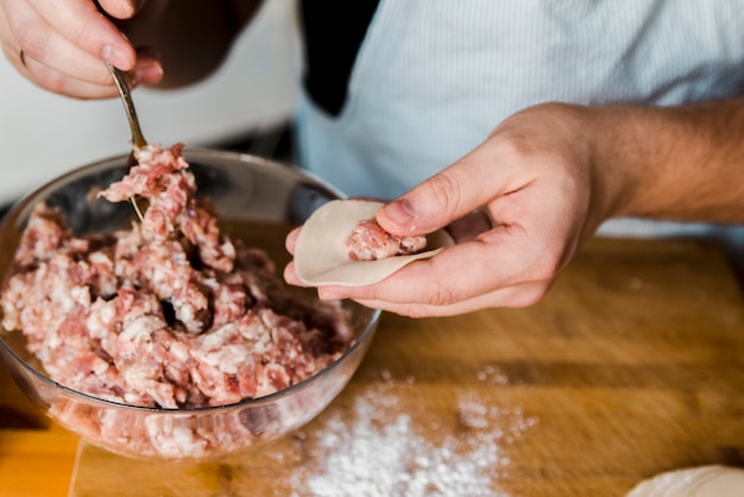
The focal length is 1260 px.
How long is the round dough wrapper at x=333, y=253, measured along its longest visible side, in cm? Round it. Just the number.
8
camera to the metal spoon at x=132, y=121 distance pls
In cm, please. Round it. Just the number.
66
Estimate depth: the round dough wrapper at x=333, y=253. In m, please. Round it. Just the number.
0.66
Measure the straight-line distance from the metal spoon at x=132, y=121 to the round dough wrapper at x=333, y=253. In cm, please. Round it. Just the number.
12
